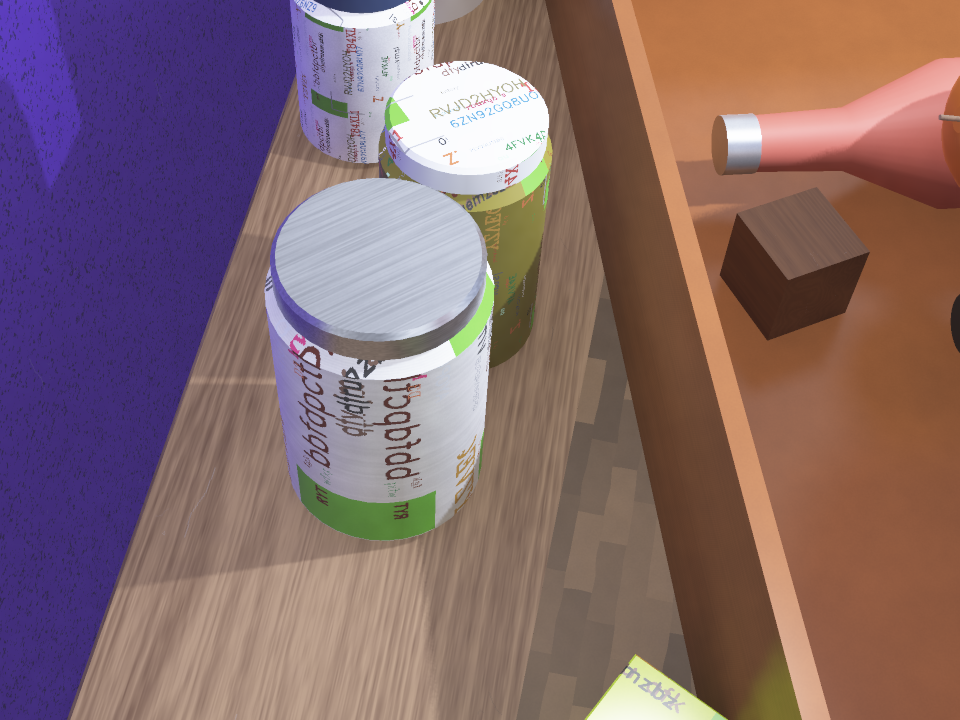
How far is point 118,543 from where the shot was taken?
1249 mm

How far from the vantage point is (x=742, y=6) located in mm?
803

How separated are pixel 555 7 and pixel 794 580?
366 mm

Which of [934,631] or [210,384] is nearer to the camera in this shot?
[934,631]

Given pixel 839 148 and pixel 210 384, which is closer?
pixel 210 384

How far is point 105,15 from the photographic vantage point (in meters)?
1.026

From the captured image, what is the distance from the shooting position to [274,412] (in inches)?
24.29

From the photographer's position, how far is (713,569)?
50.4cm

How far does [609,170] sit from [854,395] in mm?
158

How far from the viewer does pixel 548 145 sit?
1.844ft

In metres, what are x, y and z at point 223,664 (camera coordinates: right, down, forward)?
(-0.103, 0.123, 0.542)

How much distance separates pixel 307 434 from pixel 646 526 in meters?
0.160

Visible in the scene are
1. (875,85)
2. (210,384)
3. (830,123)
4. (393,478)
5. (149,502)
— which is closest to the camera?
(393,478)

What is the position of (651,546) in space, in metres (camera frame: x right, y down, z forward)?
(0.074, 0.081, 0.582)

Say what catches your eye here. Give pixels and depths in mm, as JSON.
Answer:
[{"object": "block", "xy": [793, 262], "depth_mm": 621}]

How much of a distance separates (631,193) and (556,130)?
0.146 meters

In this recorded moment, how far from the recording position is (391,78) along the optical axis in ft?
2.183

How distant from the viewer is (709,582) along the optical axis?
511mm
